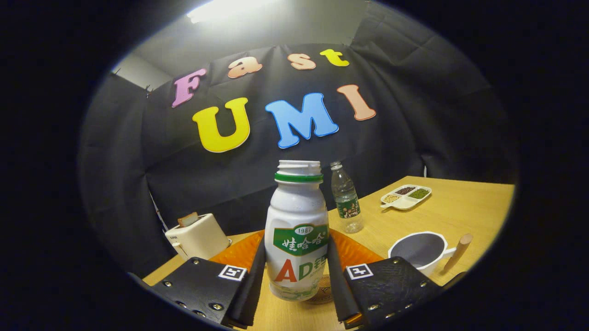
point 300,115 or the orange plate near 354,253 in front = orange plate near 354,253
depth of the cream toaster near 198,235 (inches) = 12.1
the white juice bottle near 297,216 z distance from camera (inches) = 4.0
